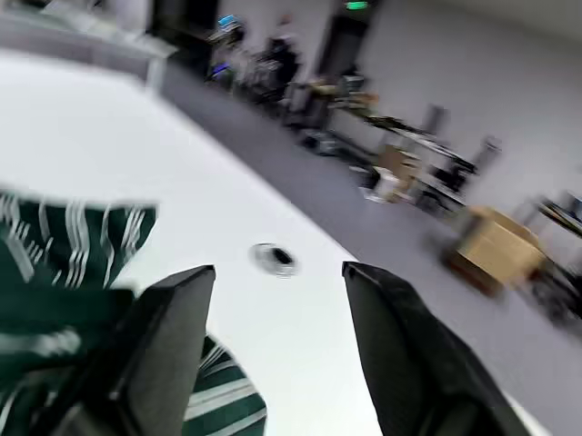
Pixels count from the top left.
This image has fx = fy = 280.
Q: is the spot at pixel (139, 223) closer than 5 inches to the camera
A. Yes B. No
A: B.
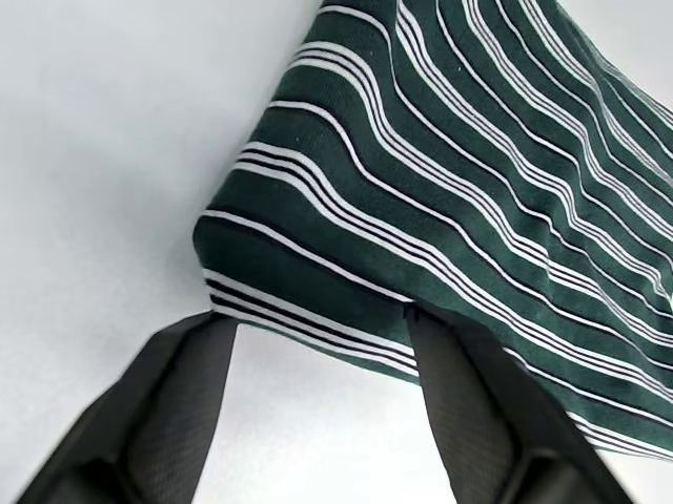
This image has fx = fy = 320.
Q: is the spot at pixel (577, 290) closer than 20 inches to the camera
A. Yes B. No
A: A.
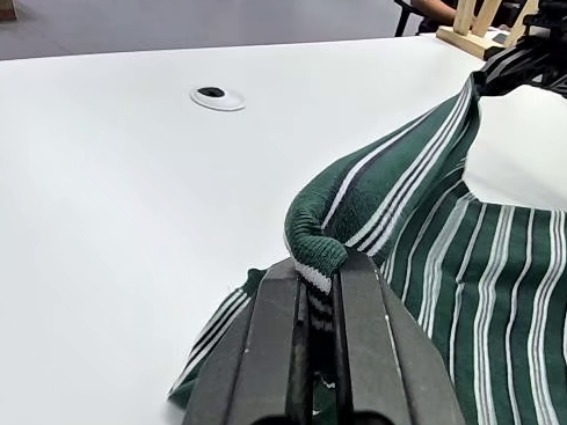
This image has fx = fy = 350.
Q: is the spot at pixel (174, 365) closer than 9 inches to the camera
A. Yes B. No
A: A.
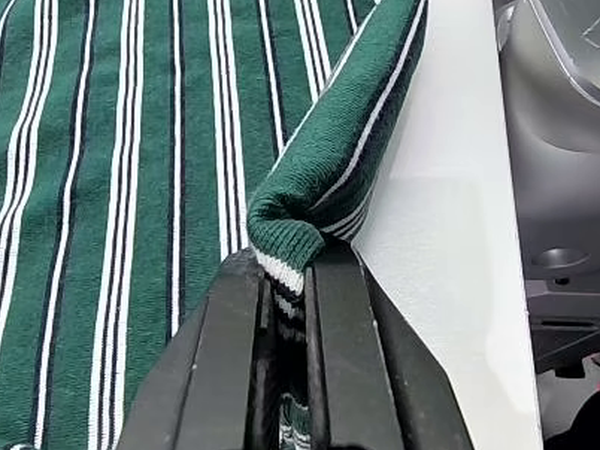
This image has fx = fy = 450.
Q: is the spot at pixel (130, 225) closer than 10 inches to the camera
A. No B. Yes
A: B.
